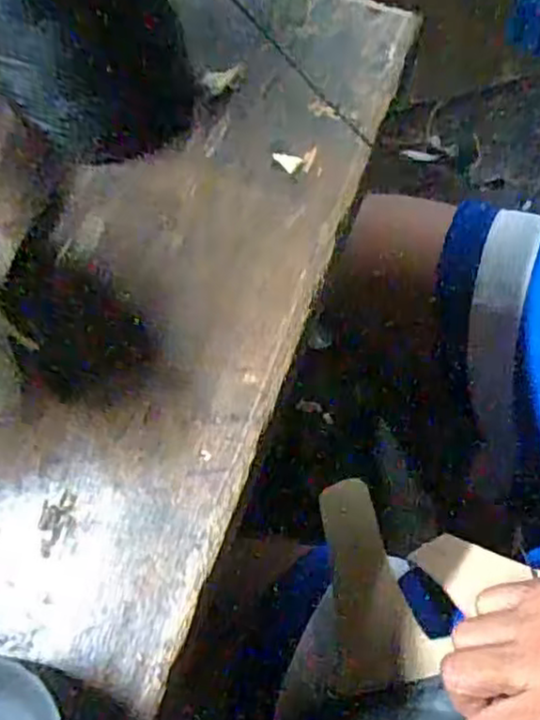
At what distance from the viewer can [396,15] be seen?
0.340 m

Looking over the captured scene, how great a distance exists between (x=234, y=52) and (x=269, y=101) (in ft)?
0.085

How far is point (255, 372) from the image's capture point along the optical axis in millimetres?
277

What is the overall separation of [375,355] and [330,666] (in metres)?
0.201

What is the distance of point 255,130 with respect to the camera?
1.076 ft

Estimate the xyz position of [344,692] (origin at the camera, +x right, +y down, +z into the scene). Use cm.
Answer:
(3.9, 17.7, 34.9)

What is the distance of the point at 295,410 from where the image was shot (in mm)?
469

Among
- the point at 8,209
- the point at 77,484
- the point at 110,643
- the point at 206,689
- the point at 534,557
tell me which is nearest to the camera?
the point at 110,643

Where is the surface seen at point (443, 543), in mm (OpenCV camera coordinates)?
(102, 108, 390)

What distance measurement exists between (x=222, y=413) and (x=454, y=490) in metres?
0.234

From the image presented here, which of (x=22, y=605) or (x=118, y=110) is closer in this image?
(x=22, y=605)

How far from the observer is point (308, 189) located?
0.310m

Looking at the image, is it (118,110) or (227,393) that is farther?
(118,110)

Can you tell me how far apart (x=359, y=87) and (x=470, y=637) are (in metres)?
0.257

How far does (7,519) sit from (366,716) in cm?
20.4

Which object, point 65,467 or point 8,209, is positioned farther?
point 8,209

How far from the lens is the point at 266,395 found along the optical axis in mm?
272

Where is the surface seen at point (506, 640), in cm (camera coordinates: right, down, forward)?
(11.0, 13.1, 29.9)

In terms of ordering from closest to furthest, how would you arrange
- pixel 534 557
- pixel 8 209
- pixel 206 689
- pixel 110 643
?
pixel 110 643 < pixel 8 209 < pixel 206 689 < pixel 534 557

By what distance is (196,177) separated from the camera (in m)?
0.321

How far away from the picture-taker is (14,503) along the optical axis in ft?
0.880

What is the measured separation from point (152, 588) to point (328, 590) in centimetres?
16.2

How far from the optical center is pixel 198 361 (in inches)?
11.13
